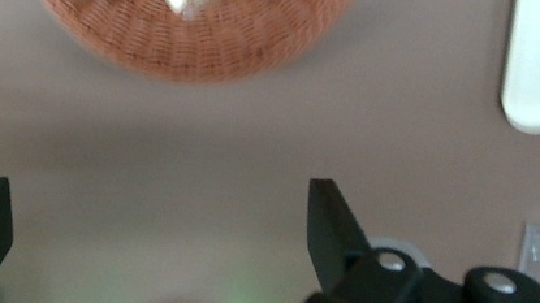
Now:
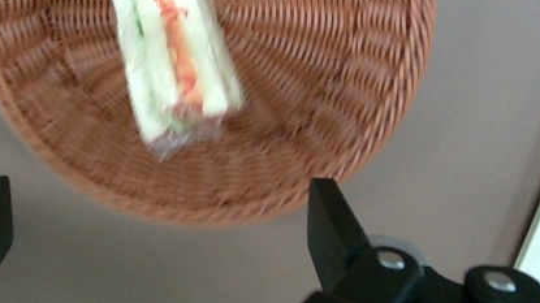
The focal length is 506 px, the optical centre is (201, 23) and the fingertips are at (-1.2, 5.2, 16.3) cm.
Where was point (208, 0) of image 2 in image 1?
out of view
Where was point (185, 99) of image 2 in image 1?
out of view
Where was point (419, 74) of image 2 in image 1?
out of view
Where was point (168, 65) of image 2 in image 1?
out of view
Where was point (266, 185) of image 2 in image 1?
[284, 28]
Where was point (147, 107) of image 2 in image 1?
out of view
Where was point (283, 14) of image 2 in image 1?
out of view
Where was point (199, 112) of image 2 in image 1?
out of view
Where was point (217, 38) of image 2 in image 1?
out of view
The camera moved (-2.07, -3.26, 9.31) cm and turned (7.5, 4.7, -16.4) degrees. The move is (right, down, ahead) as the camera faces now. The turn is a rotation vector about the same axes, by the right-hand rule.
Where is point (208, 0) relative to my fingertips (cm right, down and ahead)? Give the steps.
Same point in image 1: out of view, so can't triangulate
Estimated depth ≈ 31.2 cm
Right of the camera = (x - centre x) * depth / focal length = (208 - 201) * 31.2 / 506 = 0.4 cm
Down from the camera = (y - centre y) * depth / focal length = (0 - 23) * 31.2 / 506 = -1.4 cm
Offset = (right, down, depth) - fingertips = (0.4, -1.4, 31.2) - (-1.2, 5.2, 16.3) = (1.6, -6.6, 14.9) cm
Would the fingertips close on that exact spot? no
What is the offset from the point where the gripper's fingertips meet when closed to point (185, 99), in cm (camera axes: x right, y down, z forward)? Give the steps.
Same point in image 1: out of view, so can't triangulate
Estimated depth ≈ 25.7 cm
Right of the camera = (x - centre x) * depth / focal length = (185 - 201) * 25.7 / 506 = -0.8 cm
Down from the camera = (y - centre y) * depth / focal length = (99 - 23) * 25.7 / 506 = 3.9 cm
Offset = (right, down, depth) - fingertips = (-0.8, 3.9, 25.7) - (-1.2, 5.2, 16.3) = (0.4, -1.3, 9.4) cm
Would the fingertips close on that exact spot? no
